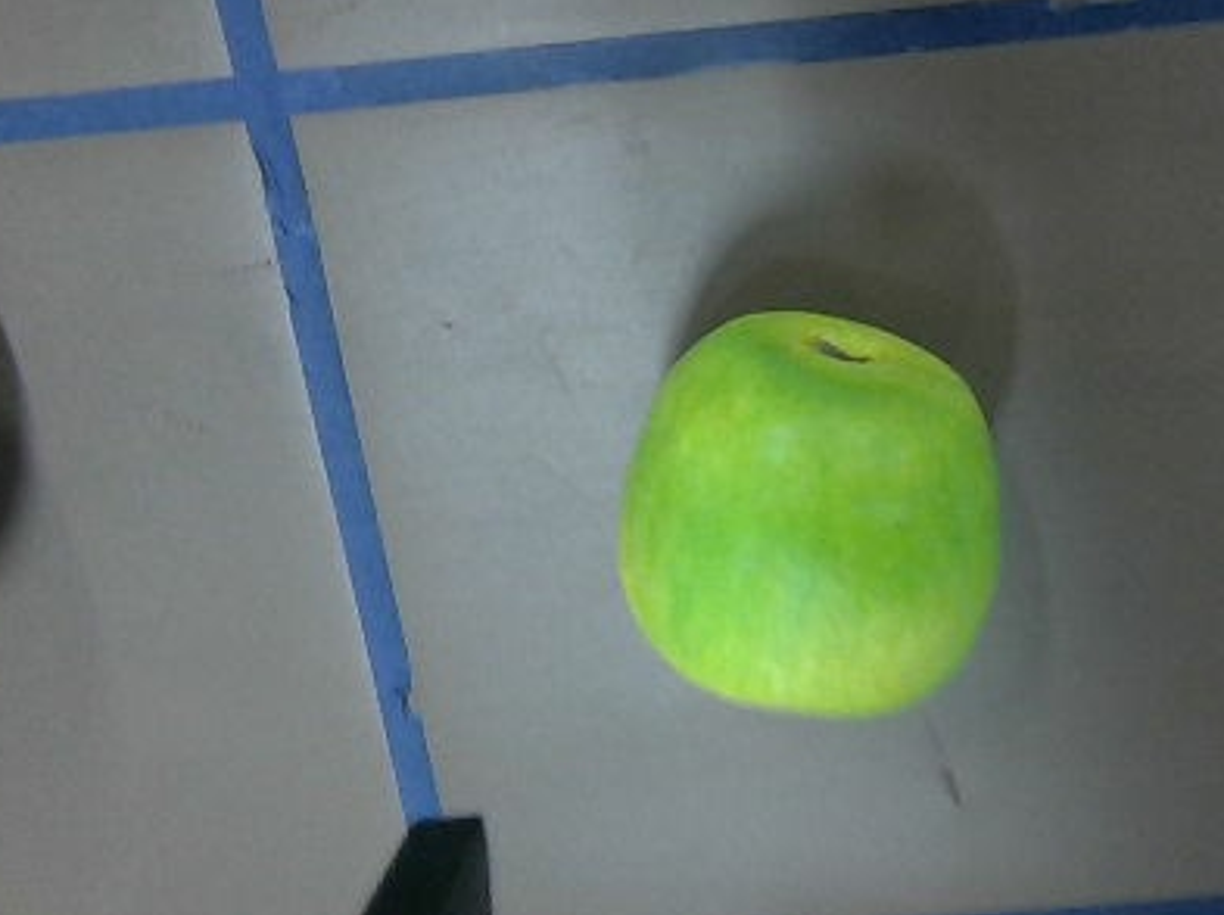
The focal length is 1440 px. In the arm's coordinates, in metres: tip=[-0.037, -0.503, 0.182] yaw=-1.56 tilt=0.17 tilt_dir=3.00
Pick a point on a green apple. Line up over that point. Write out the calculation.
Green apple: at (811, 515)
Going straight down, the gripper lands at: (892, 445)
Offset right in the image ≈ -0.016 m
Offset up in the image ≈ -0.011 m
Image right, in the arm's axes = (cos(yaw), sin(yaw)) = (cos(-1.56), sin(-1.56)) = (0.011, -1.000)
Image up, in the arm's axes = (-sin(yaw), cos(yaw)) = (1.000, 0.011)
Move = offset right × image right + offset up × image up = -0.016 × (0.011, -1.000) + (-0.011) × (1.000, 0.011) = (-0.011, 0.016) m
New position = tip + move = (-0.037, -0.503) + (-0.011, 0.016) = (-0.048, -0.487) m
Length of the move = √((-0.011)² + 0.016²) = 0.019 m
Already lined up (within 0.02 m)? 0.019 < 0.02, so yes
